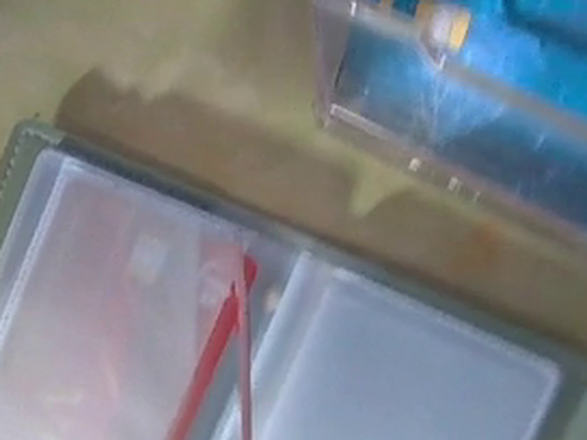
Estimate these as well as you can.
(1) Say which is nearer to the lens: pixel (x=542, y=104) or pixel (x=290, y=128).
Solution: pixel (x=542, y=104)
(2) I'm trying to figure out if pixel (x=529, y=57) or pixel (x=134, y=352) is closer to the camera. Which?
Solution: pixel (x=529, y=57)
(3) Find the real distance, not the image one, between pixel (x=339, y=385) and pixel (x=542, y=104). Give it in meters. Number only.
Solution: 0.07
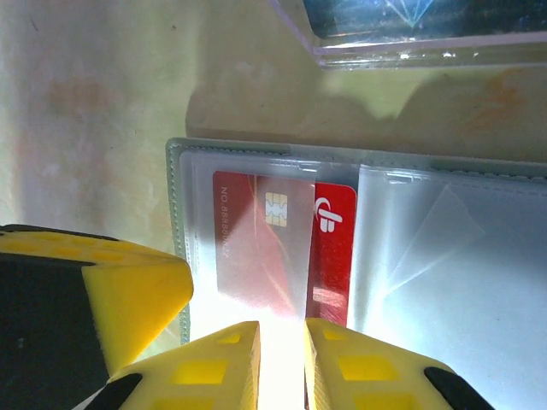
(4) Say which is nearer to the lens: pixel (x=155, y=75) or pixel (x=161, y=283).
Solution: pixel (x=161, y=283)
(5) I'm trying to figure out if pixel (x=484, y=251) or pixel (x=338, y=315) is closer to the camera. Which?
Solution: pixel (x=484, y=251)
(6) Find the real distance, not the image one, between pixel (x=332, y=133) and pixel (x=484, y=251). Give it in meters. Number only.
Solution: 0.05
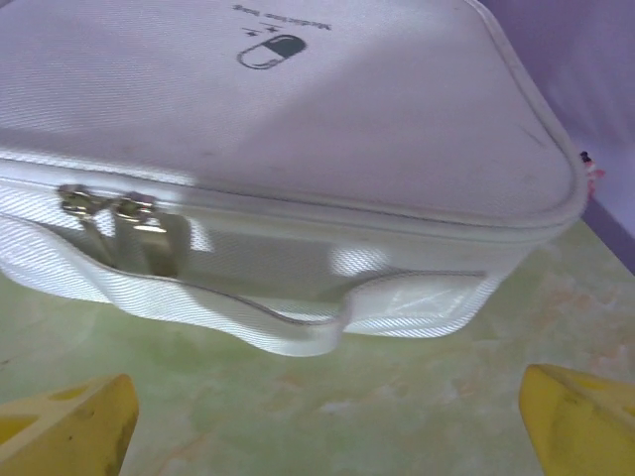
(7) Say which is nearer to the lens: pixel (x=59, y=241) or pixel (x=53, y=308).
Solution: pixel (x=59, y=241)
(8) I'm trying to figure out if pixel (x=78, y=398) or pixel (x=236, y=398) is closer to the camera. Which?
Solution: pixel (x=78, y=398)
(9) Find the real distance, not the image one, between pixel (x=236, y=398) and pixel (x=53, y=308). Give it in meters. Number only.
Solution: 0.10
